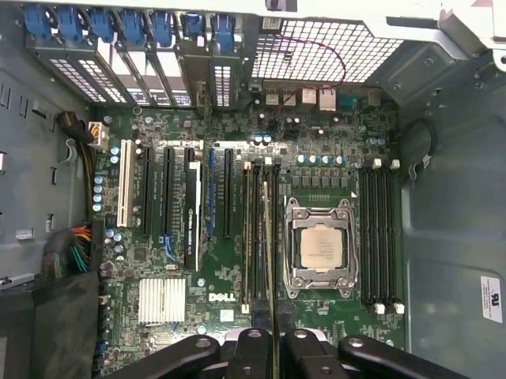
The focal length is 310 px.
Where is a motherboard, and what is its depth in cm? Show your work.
Location: (239, 215)
Opposite edges: (104, 241), (399, 232)
Size in pixels = sqrt((399 - 104)^2 + (241 - 232)^2) = 295 px
True size ≈ 30.2 cm
Depth = focal length * true size / size in pixels = 310 * 30.2 / 295 = 31.7 cm
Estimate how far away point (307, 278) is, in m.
0.32
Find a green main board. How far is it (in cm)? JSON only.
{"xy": [320, 309], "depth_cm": 32.1}
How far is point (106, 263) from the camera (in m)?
0.30
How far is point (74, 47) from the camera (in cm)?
21.6
